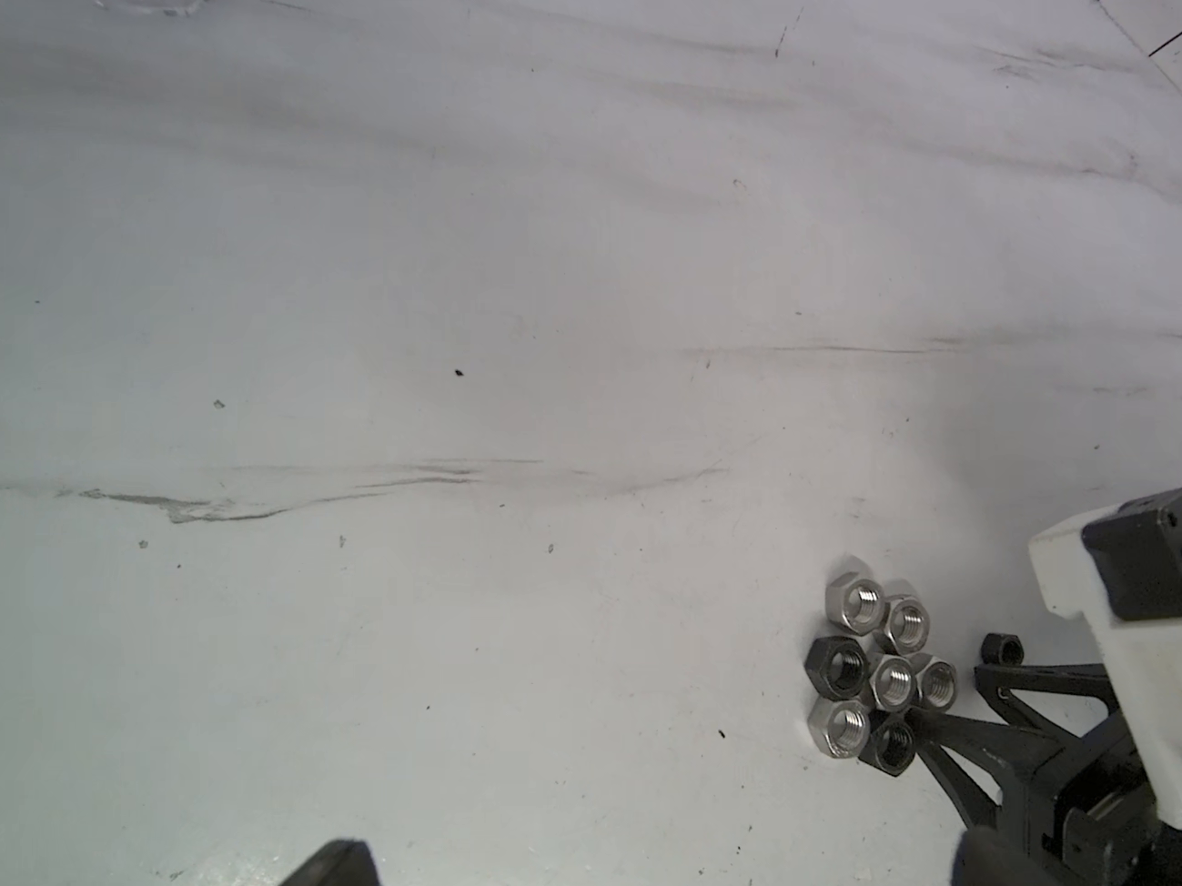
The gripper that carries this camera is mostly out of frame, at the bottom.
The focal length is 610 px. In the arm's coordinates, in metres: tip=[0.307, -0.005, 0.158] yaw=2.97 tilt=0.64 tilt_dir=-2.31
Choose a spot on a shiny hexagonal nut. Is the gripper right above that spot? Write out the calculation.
Shiny hexagonal nut: pixel (837, 718)
Spot straight below the gripper: (496, 681)
Offset right in the image: about 0.150 m
Offset up in the image: about -0.025 m
Image right, in the arm's axes = (cos(yaw), sin(yaw)) = (cos(2.97), sin(2.97)) = (-0.985, 0.171)
Image up, in the arm's axes = (-sin(yaw), cos(yaw)) = (-0.171, -0.985)
Move = offset right * image right + offset up * image up = 0.150 * (-0.985, 0.171) + (-0.025) * (-0.171, -0.985) = (-0.143, 0.050) m
Goal = tip + move = (0.307, -0.005) + (-0.143, 0.050) = (0.164, 0.045) m
Length of the move = sqrt((-0.143)^2 + 0.050^2) = 0.151 m
Lined up (within 0.02 m)? 0.151 >= 0.02, so no
